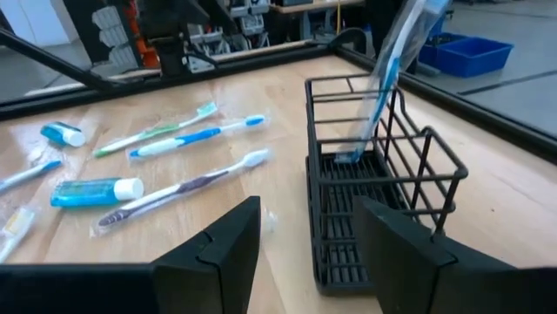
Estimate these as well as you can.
> Is the blue-bristled toothbrush at (169, 144) left or right of the robot hand?
left
> From the tips of the fingers, how far forward along the approach axis is the blue-bristled toothbrush at (169, 144)?
~10.4 in
